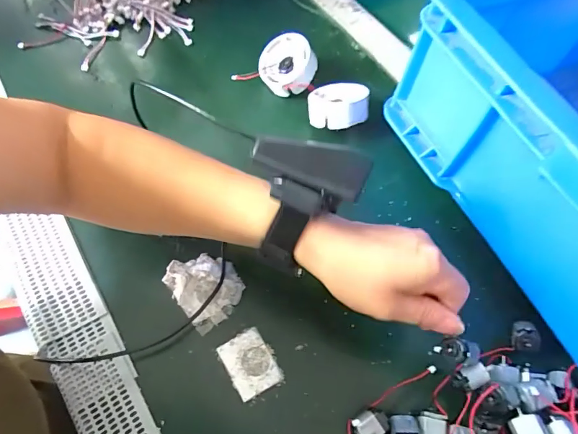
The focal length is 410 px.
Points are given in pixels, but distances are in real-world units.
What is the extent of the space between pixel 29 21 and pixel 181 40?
0.625ft

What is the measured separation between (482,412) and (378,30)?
1.368 ft

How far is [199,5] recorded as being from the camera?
0.522 m

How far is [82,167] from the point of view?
0.269 m

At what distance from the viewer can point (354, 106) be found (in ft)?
1.281

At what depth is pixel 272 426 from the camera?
41.5 cm

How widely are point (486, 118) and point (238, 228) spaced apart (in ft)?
0.617

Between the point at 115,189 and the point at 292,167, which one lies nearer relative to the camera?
the point at 292,167

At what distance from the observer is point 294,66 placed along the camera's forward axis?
0.432 meters

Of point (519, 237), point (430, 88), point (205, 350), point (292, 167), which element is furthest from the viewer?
point (205, 350)

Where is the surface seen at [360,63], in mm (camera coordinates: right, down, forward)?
(76, -164, 466)

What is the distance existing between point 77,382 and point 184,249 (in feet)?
0.439

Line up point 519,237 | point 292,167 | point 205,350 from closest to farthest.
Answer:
point 292,167 → point 519,237 → point 205,350

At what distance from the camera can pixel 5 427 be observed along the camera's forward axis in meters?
0.203

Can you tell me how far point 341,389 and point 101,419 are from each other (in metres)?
0.223

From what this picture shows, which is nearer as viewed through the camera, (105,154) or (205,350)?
(105,154)

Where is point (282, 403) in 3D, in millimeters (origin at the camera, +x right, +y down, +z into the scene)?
(-7, 196, 417)

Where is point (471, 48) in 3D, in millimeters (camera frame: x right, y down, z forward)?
(122, -113, 298)

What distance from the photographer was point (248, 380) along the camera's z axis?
0.302 m

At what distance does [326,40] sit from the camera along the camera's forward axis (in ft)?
1.600

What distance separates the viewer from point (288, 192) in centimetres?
25.1

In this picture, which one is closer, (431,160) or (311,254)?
(311,254)

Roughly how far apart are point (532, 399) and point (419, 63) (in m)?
0.264
